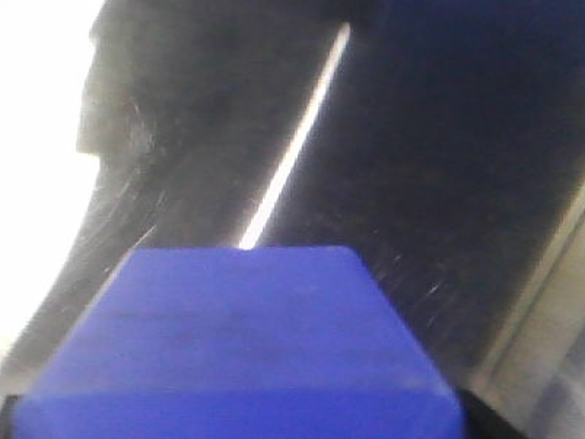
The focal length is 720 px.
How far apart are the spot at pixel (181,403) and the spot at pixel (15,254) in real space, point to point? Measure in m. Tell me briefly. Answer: Looks like 0.304 m.
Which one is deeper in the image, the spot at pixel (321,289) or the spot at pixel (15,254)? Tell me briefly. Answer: The spot at pixel (15,254), I'd say.
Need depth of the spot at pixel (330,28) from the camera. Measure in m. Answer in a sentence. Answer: Its depth is about 0.461 m.
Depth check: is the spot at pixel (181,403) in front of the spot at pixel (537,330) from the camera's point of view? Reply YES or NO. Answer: YES
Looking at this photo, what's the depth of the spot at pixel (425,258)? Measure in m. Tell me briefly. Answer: 0.366 m from the camera.
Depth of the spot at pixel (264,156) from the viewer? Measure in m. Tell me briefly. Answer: About 0.396 m.
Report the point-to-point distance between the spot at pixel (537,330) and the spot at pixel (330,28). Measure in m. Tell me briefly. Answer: 0.226 m
